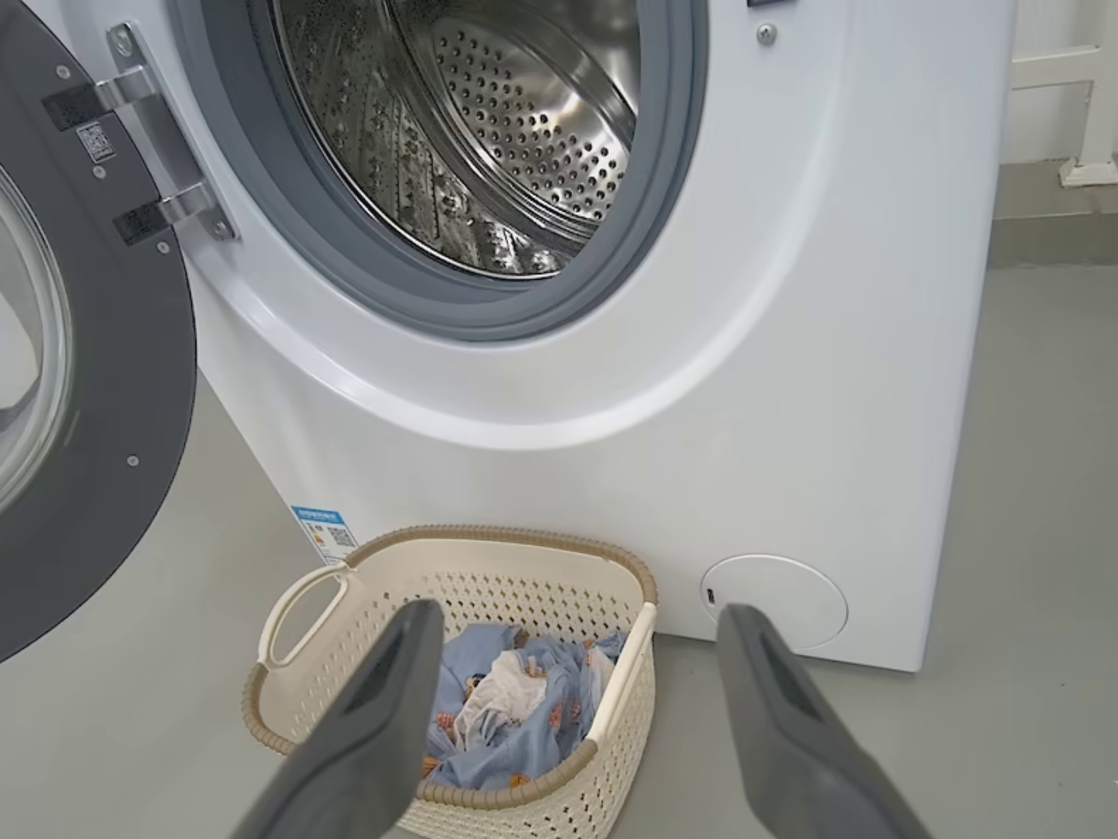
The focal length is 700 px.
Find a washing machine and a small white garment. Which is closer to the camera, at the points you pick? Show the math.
Washing machine: pixel (688, 195), depth ≈ 35.5 cm
Small white garment: pixel (505, 698), depth ≈ 48.0 cm
Depths: 35.5 < 48.0
Closer to the camera: washing machine
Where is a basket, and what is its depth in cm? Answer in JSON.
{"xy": [562, 585], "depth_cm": 55.6}
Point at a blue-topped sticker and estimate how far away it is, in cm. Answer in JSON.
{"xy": [323, 525], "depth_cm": 68.3}
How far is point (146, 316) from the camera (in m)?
0.46
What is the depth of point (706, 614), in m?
0.54
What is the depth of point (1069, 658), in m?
0.50
